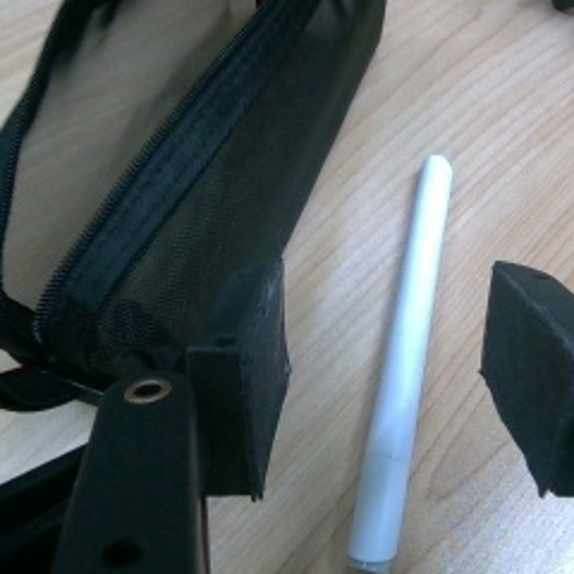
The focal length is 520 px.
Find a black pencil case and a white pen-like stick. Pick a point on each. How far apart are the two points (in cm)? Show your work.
Black pencil case: at (106, 269), depth ≈ 11.0 cm
White pen-like stick: at (393, 424), depth ≈ 15.1 cm
Offset in the image plane ≈ 7.9 cm
Depth offset = 15.1 - 11.0 = 4.1 cm
Total distance = sqrt(offset in the image plane^2 + depth offset^2) = sqrt(7.9^2 + 4.1^2) = 8.9 cm
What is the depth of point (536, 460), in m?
0.084
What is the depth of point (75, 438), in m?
0.158
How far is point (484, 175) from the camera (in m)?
0.211
